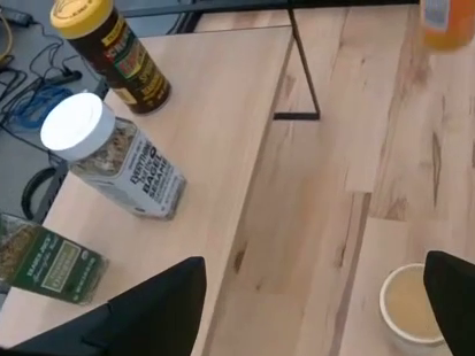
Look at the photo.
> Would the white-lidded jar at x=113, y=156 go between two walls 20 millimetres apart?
no
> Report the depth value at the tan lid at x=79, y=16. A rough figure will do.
about 283 millimetres
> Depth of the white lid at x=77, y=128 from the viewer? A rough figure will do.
about 227 millimetres
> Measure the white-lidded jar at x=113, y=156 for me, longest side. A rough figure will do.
about 109 millimetres
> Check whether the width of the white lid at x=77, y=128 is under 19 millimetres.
no
